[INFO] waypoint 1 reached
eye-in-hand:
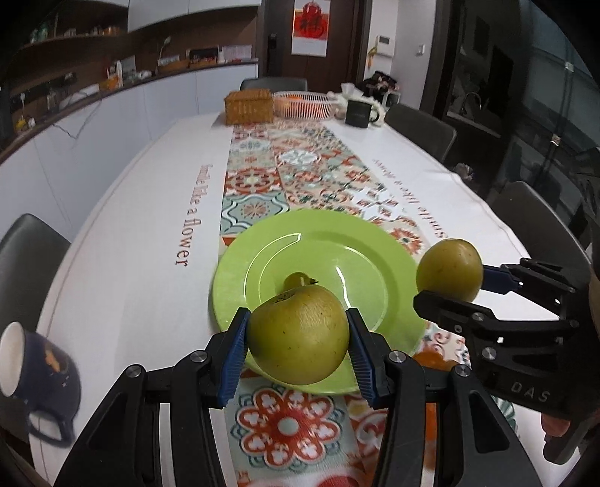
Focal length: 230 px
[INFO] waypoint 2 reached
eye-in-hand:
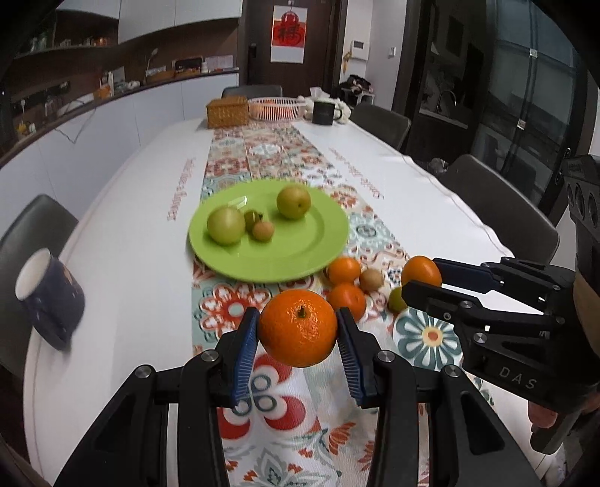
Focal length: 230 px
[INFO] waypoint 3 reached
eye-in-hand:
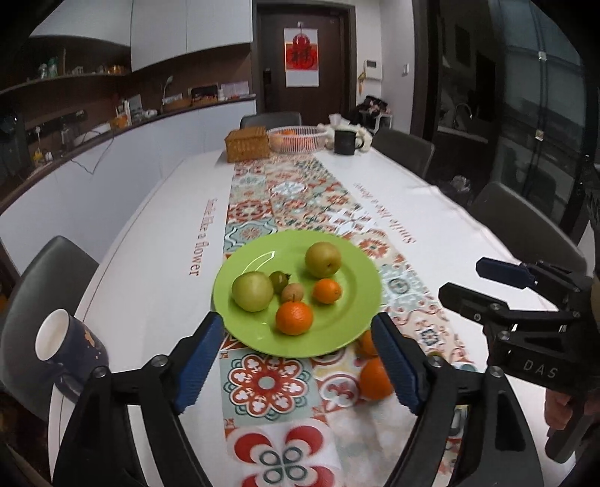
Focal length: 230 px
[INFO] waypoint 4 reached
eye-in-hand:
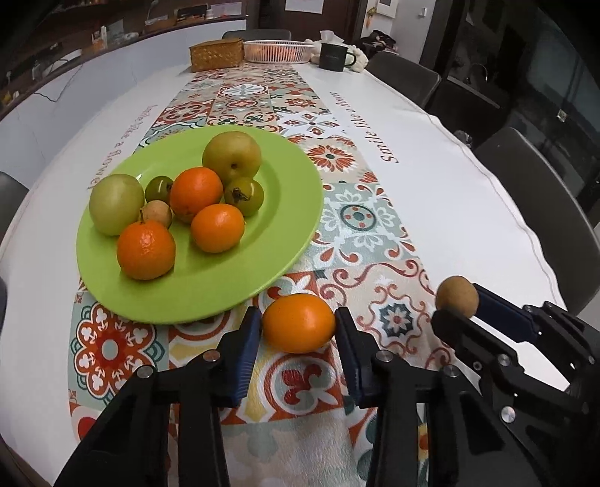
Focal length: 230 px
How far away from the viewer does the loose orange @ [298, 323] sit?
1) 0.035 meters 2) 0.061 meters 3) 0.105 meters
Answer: 3
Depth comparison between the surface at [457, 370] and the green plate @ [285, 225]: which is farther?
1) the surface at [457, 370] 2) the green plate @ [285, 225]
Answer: 2
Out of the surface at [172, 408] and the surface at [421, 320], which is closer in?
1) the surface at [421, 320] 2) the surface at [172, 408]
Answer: 2
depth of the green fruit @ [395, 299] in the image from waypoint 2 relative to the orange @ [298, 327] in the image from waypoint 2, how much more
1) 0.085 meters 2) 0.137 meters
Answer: 2
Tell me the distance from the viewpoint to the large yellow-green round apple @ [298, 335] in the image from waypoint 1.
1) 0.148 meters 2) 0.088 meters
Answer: 2
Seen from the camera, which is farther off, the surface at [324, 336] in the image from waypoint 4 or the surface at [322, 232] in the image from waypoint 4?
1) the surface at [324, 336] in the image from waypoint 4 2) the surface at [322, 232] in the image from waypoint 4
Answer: 2
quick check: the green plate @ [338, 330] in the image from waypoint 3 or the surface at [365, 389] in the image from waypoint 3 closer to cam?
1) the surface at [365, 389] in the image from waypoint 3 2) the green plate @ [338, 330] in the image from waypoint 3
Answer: 1
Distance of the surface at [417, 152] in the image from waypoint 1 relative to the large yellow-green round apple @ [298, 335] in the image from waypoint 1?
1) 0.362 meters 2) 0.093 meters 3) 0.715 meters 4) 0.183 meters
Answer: 3
